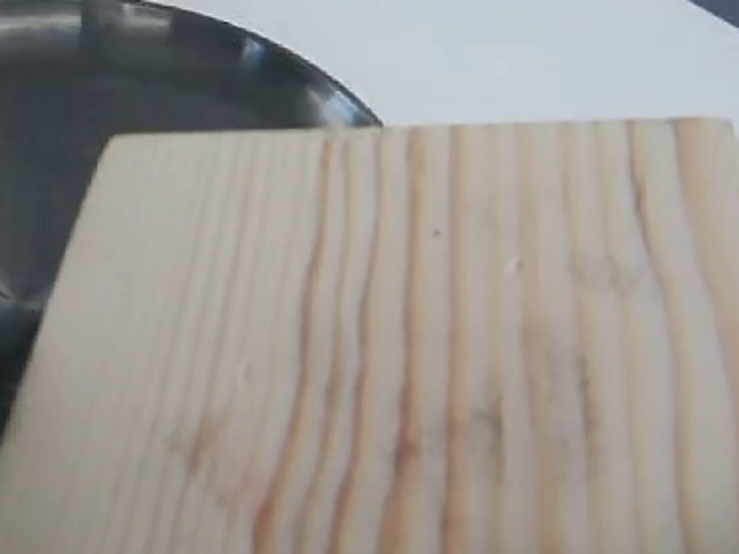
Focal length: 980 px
Operator: how far is it the spot at pixel (489, 187) to the spot at pixel (636, 410)
Options: 28 millimeters | 8 millimeters | 4 millimeters | 15 millimeters
Robot: 28 millimeters
Operator: The spot at pixel (412, 98) — depth?
Options: 215 millimeters | 696 millimeters | 386 millimeters
Robot: 386 millimeters
Operator: please estimate depth for the spot at pixel (489, 187)
Options: 100 millimeters | 61 millimeters | 38 millimeters
Robot: 100 millimeters
Operator: distance from camera to the spot at pixel (636, 410)?
Options: 50 millimeters | 139 millimeters | 231 millimeters | 84 millimeters
Robot: 84 millimeters
Operator: Checking: how far is the spot at pixel (219, 348) from my camera right now?
Options: 48 millimeters | 94 millimeters | 182 millimeters | 25 millimeters
Robot: 94 millimeters
Operator: How far off is the spot at pixel (557, 132) from the spot at pixel (712, 302)?
Robot: 25 millimeters
